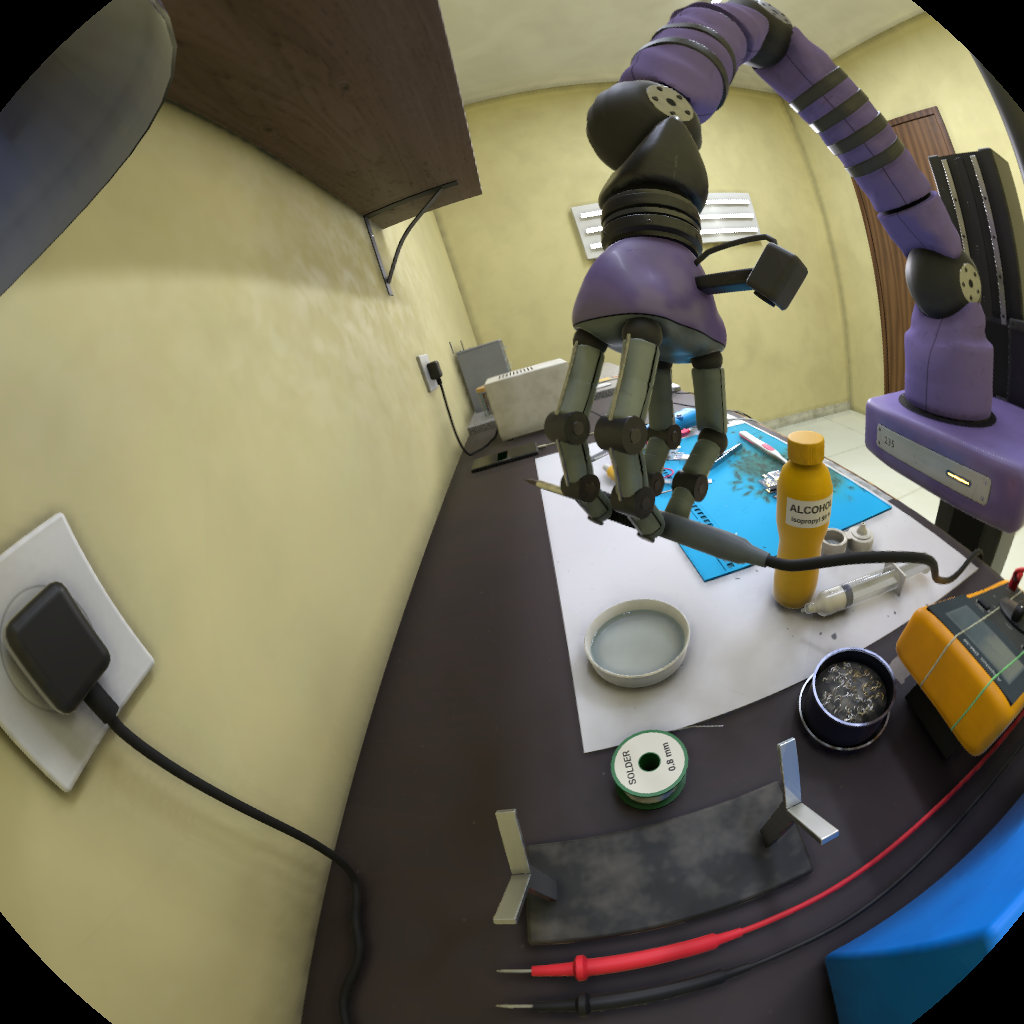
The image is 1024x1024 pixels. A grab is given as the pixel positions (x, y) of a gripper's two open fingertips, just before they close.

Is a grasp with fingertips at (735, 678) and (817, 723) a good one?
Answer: No

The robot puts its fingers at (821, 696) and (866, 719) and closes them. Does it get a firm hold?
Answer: No

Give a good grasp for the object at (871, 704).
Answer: [[795, 682], [892, 732]]

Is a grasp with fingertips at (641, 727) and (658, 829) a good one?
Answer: Yes

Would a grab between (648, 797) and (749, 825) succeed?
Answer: No

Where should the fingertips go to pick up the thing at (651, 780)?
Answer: [[596, 781], [703, 766]]

